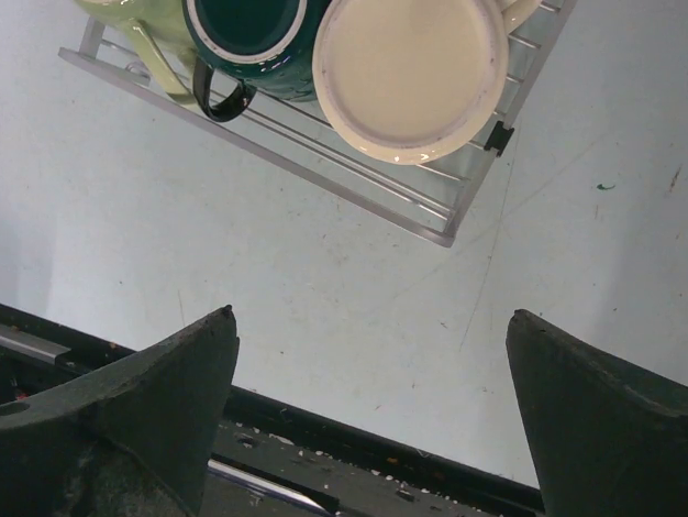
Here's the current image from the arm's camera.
**Question:** With a barrier placed midway between the dark teal mug at (x=253, y=35) and the cream mug at (x=408, y=54), which side of it in the image, left or right, would the arm reach to grab the dark teal mug at (x=253, y=35)?
Options: left | right
**Answer:** left

**Question:** A bar sliding in from the left side of the image would reach which one last, the dark teal mug at (x=253, y=35) or the cream mug at (x=408, y=54)?
Options: the dark teal mug | the cream mug
**Answer:** the cream mug

